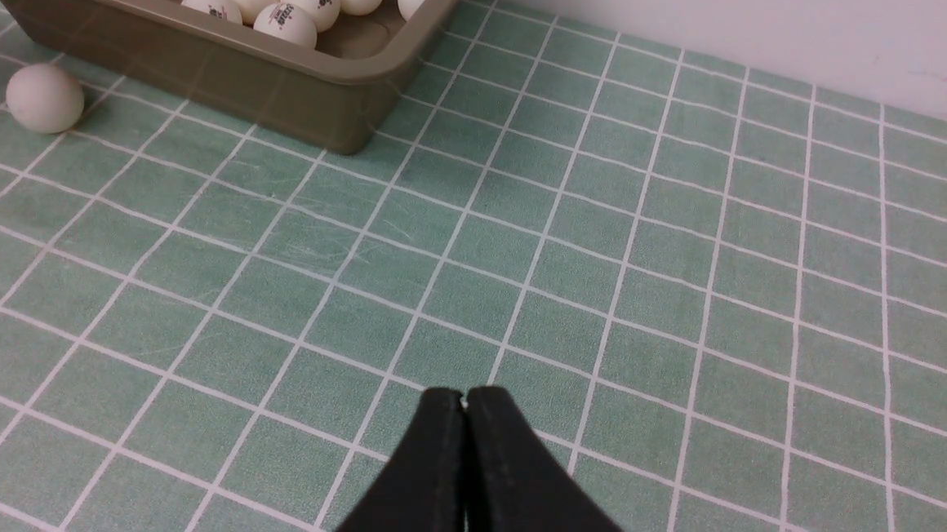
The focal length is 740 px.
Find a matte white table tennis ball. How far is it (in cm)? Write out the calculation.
Location: (45, 92)
Edges: (44, 64), (44, 133)
Apparent span = 133 - 64 = 69 px
Actual span ~ 4.0 cm
Distance = focal length * actual span / apparent span = 740 * 4.0 / 69 = 42.9 cm
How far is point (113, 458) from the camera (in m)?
0.329
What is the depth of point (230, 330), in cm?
37.4
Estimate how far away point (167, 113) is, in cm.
47.0
